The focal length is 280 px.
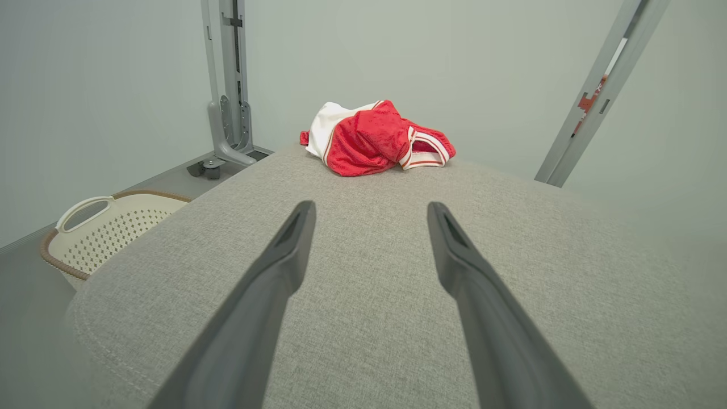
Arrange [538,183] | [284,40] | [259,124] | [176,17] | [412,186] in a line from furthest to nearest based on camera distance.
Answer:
[259,124], [284,40], [176,17], [538,183], [412,186]

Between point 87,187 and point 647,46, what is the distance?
1.288m

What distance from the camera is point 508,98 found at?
0.699 meters

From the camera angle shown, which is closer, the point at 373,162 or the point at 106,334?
the point at 106,334

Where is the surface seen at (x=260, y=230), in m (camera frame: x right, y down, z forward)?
(-0.104, 0.036, 0.276)

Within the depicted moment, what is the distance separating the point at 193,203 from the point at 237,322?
1.018 feet

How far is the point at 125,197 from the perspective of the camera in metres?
0.603

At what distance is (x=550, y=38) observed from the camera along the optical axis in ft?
2.019

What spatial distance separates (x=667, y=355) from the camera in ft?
0.695

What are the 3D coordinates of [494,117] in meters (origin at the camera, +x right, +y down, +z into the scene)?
(0.347, -0.206, 0.729)

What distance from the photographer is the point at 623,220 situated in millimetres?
393

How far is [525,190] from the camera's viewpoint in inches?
16.62

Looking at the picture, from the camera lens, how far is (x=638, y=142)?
0.641m

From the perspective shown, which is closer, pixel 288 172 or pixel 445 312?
pixel 445 312

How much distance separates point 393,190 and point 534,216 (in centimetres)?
18.5

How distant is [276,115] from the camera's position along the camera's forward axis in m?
0.967

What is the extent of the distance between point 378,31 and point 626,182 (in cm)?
75.3

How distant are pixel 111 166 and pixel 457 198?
801 mm

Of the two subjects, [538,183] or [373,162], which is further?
[538,183]

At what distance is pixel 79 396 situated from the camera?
18.1cm

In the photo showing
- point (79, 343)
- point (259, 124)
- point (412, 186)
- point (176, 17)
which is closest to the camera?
point (79, 343)

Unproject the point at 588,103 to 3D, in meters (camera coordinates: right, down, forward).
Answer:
(0.536, -0.218, 0.646)

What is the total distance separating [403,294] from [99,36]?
2.607ft
